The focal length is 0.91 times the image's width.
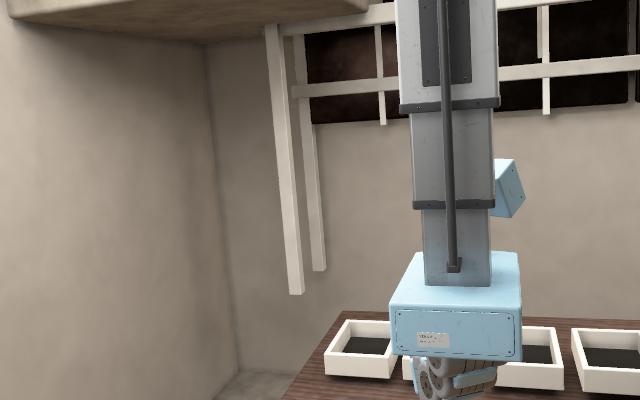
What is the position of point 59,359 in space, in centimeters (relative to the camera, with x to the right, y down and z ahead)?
(-113.5, 69.5, 254.2)

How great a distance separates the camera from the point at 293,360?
407.3 centimetres

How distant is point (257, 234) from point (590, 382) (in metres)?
2.41

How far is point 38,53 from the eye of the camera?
2.47m

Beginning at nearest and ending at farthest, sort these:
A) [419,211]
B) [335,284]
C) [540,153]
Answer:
[540,153], [419,211], [335,284]

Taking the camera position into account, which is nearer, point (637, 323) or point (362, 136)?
point (637, 323)

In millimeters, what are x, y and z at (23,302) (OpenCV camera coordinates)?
(-1200, 415, 2361)

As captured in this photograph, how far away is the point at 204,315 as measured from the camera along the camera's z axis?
377.2 centimetres

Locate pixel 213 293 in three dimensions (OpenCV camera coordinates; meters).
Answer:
(-0.711, 0.624, 3.896)

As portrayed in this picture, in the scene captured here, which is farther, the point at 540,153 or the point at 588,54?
the point at 540,153

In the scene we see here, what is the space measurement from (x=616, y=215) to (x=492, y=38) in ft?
9.28

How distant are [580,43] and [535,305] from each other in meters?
1.53

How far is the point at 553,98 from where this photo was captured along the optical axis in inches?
125.58

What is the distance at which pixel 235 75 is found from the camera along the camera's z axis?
3.80m

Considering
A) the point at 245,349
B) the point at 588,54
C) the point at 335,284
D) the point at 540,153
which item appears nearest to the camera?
the point at 588,54

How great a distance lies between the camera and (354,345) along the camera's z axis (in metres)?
2.52

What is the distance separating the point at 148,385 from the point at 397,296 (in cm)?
259.9

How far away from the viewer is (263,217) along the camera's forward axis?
3933 millimetres

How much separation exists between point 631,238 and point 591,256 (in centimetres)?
23.2

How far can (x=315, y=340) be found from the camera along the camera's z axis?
13.101 feet

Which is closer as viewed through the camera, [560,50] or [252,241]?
[560,50]

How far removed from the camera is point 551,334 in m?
2.31

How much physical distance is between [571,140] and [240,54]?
2.08 metres
